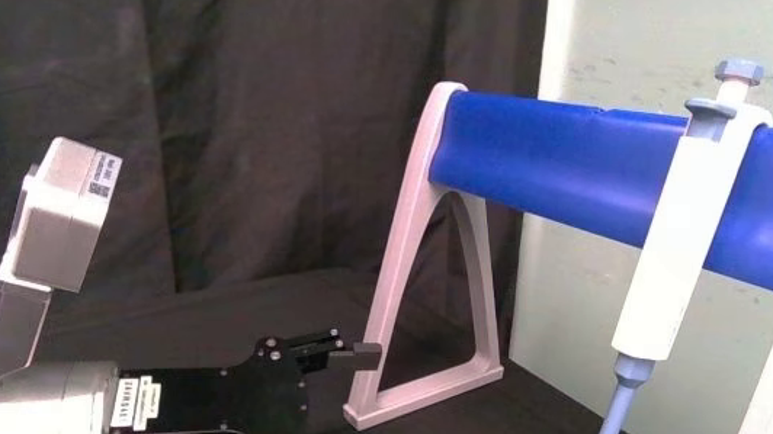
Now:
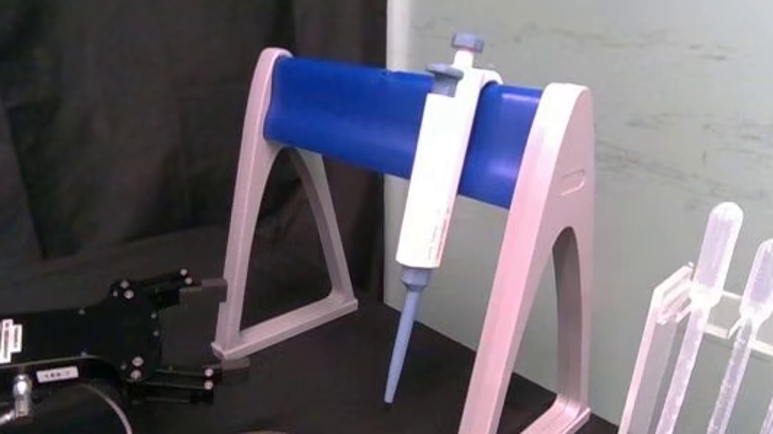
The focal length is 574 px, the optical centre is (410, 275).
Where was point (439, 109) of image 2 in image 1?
[697, 157]
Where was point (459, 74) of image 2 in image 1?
[731, 112]
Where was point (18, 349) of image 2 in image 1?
[154, 414]
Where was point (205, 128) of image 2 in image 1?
[346, 167]
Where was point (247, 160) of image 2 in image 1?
[407, 204]
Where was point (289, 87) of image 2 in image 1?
[467, 125]
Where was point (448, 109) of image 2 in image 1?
[710, 157]
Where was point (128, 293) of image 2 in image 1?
[275, 354]
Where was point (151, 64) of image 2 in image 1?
[301, 100]
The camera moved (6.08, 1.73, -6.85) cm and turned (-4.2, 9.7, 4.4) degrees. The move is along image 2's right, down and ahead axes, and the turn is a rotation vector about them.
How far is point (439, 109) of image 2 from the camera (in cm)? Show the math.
Match in image 1: (697, 157)
Lens distortion: small
Without the rotation = (697, 157) rotated by (4.2, -9.7, -4.4) degrees = (577, 104)
Parallax in x = 577 - 439 = 138 px
Pixels from centre = 577 - 410 = 167 px
Depth = (focal length * move right - pixels from centre * move ahead) / parallax = (574 * 6.08 - 167 * (-6.85)) / 138 = (3489.92 - (-1143.95)) / 138 = 4633.87 / 138 = 33.6 cm
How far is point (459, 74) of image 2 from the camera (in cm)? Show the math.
Match in image 1: (731, 112)
Lens distortion: small
Without the rotation = (731, 112) rotated by (4.2, -9.7, -4.4) degrees = (606, 60)
Parallax in x = 606 - 459 = 147 px
Pixels from centre = 606 - 410 = 196 px
Depth = (focal length * move right - pixels from centre * move ahead) / parallax = (574 * 6.08 - 196 * (-6.85)) / 147 = (3489.92 - (-1342.6)) / 147 = 4832.52 / 147 = 32.9 cm
